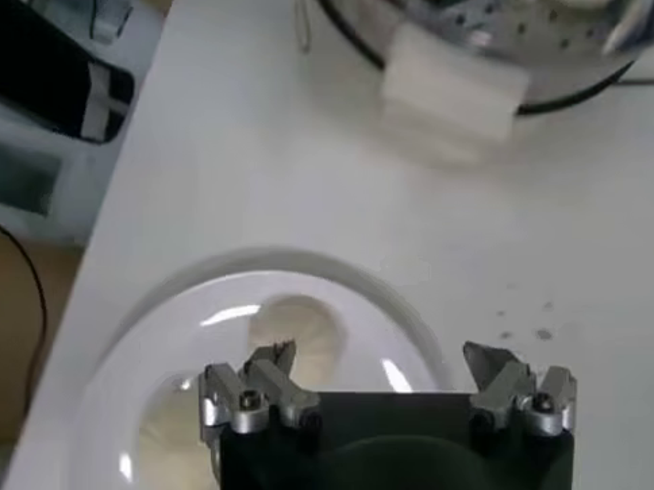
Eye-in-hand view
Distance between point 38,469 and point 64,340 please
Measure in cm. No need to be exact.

11 centimetres

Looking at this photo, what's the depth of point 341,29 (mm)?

295 millimetres

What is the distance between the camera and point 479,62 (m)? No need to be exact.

0.25 metres

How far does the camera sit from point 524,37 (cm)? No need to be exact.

32 centimetres

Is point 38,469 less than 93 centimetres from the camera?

Yes

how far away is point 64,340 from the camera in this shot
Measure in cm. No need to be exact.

41 centimetres

